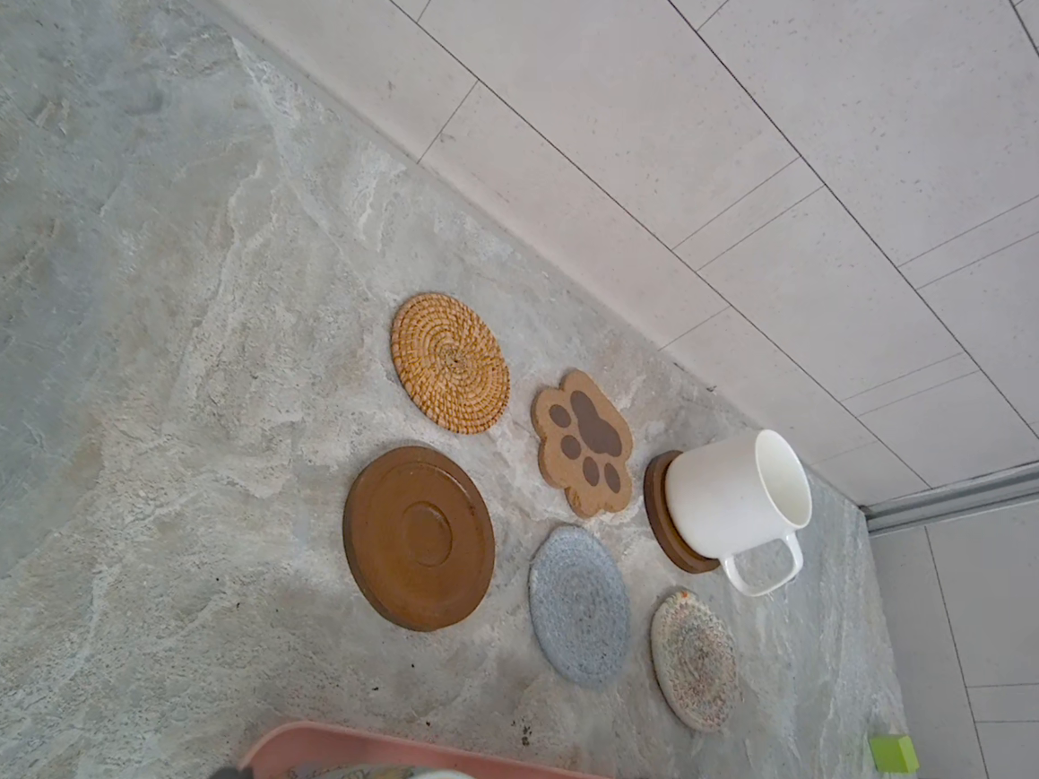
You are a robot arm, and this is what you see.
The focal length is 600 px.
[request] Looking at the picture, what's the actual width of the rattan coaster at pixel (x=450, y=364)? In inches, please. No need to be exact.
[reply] Maybe 4 inches.
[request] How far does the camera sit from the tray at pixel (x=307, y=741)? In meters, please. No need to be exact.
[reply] Roughly 0.30 meters.
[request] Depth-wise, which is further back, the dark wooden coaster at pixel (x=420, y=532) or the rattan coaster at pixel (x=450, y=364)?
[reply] Probably the rattan coaster.
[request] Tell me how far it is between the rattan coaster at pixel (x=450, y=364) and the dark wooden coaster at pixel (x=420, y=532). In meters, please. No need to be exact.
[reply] Roughly 0.13 meters in a straight line.
